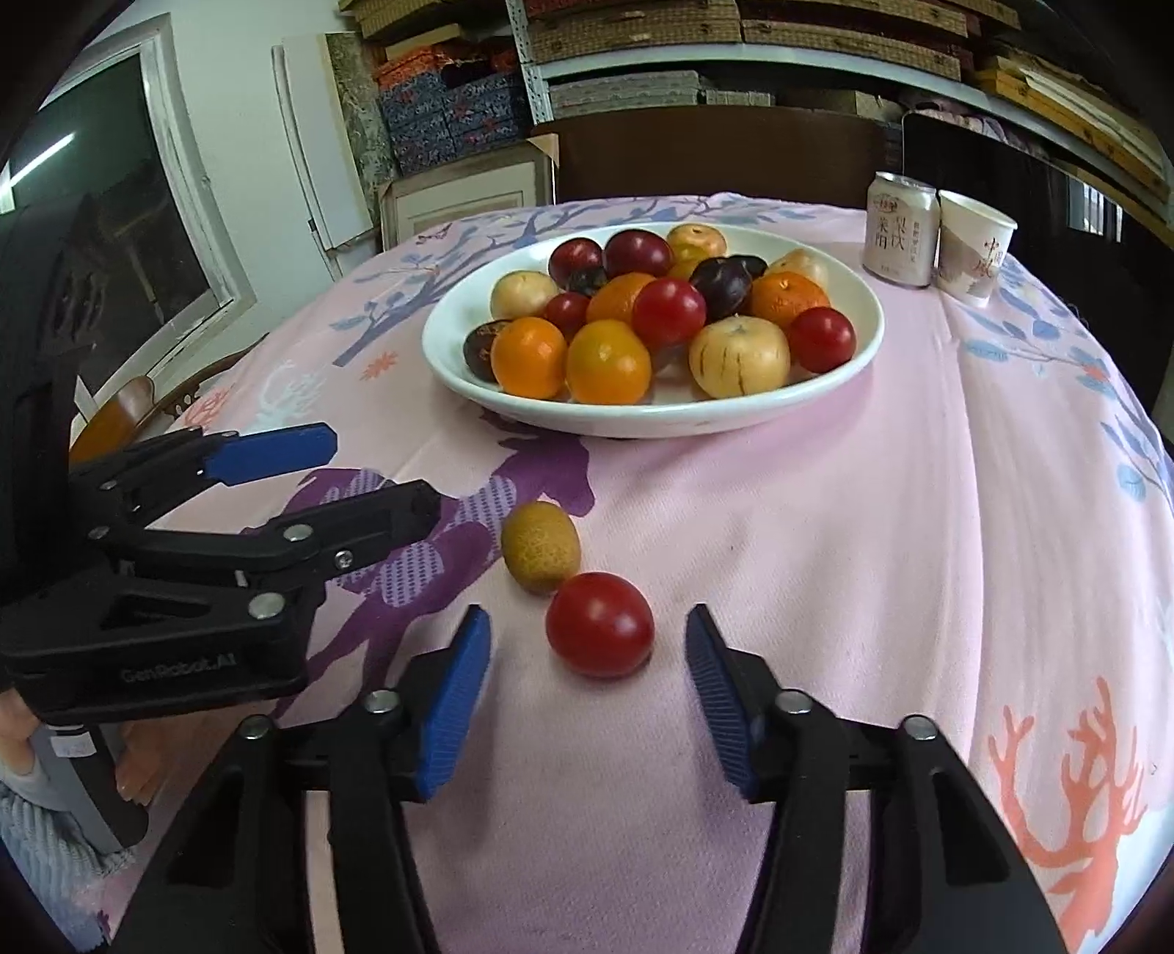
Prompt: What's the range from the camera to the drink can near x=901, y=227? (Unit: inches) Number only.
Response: 9.4

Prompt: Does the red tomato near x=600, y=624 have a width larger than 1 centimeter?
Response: Yes.

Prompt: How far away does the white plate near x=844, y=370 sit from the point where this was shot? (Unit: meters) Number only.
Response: 0.149

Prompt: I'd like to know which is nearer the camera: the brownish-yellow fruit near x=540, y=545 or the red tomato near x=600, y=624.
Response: red tomato

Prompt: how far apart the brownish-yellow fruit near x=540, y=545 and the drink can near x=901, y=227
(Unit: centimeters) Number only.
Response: 35.5

